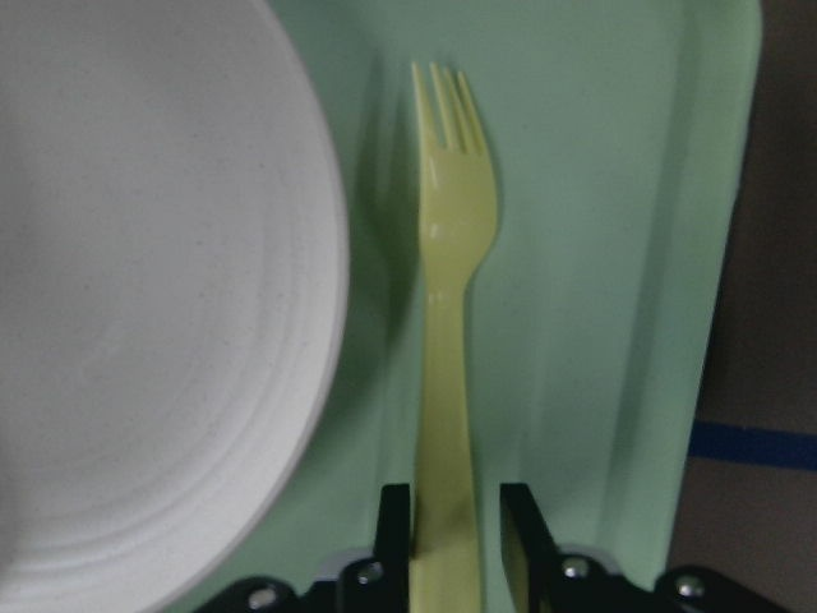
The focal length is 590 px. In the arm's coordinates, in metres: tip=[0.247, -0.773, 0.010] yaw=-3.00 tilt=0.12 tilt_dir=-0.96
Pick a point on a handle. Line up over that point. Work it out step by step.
Handle: at (451, 524)
Going straight down, the gripper lands at: (455, 520)
Error right in the picture ≈ -0.001 m
Error up in the picture ≈ -0.001 m
Picture right, in the arm's axes = (cos(yaw), sin(yaw)) = (cos(-3.00), sin(-3.00)) = (-0.990, -0.141)
Picture up, in the arm's axes = (-sin(yaw), cos(yaw)) = (0.141, -0.990)
Move = error right · picture right + error up · picture up = -0.001 · (-0.990, -0.141) + (-0.001) · (0.141, -0.990) = (0.001, 0.001) m
Goal = tip + move = (0.247, -0.773) + (0.001, 0.001) = (0.248, -0.772) m
Distance to move = √(0.001² + 0.001²) = 0.001 m
Lined up to begin with (within 0.02 m)? 0.001 < 0.02, so yes
